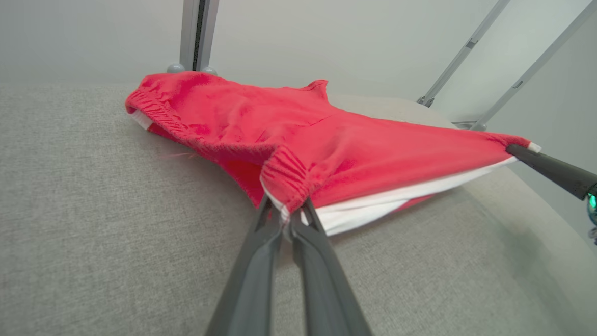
- Checking: how far is pixel [298, 20] from my camera right now? Reply in plain English.
- Maybe 0.624 meters.
- How far do you reckon pixel [298, 20] is from pixel [423, 204]? Reply in plain English.
- Somewhere around 0.554 meters.
- Is pixel [20, 235] set back farther from the camera than pixel [438, 270]? Reply YES or NO.
- NO
- Can you tell how far pixel [145, 307] is from the camera? Reply in plain English.
- About 0.117 meters from the camera.
- How far does pixel [423, 204] lie from the point of view of this shot? Reply in plain English.
- Maybe 0.271 meters.
